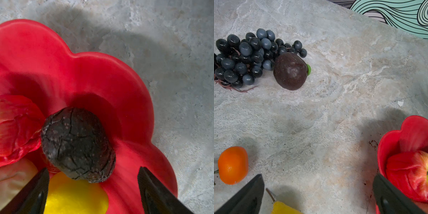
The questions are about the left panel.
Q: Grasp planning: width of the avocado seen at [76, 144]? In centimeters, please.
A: 5.3
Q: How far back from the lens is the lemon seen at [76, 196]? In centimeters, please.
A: 11.0
